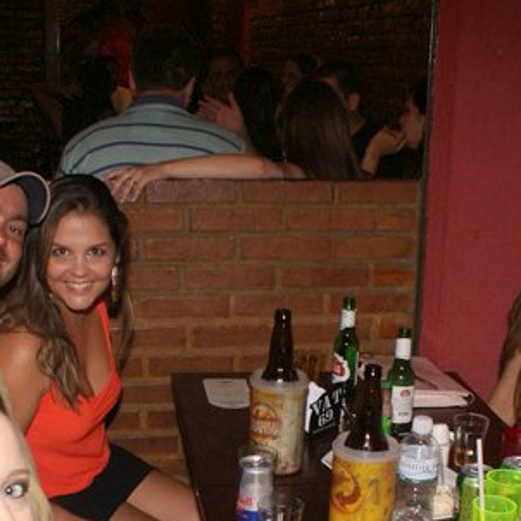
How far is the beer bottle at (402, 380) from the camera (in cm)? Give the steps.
Endpoints: (401, 328), (400, 433)
Real size ≈ 21.5 cm
Apparent size = sqrt((401 - 400)^2 + (433 - 328)^2) = 105 px
Focal length ≈ 1020 px
Depth = focal length * real size / apparent size = 1020 * 21.5 / 105 = 208.9 cm
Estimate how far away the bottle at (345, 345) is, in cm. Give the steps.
Endpoints: (348, 296), (343, 406)
Real size ≈ 25.2 cm
Apparent size = sqrt((348 - 343)^2 + (406 - 296)^2) = 110 px
Depth = focal length * real size / apparent size = 1020 * 25.2 / 110 = 233.7 cm
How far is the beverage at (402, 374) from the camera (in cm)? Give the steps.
Endpoints: (400, 328), (400, 433)
Real size ≈ 21.6 cm
Apparent size = 433 - 328 = 105 px
Depth = focal length * real size / apparent size = 1020 * 21.6 / 105 = 209.8 cm
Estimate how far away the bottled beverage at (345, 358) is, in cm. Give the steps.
Endpoints: (348, 296), (343, 406)
Real size ≈ 25.2 cm
Apparent size = sqrt((348 - 343)^2 + (406 - 296)^2) = 110 px
Depth = focal length * real size / apparent size = 1020 * 25.2 / 110 = 233.7 cm
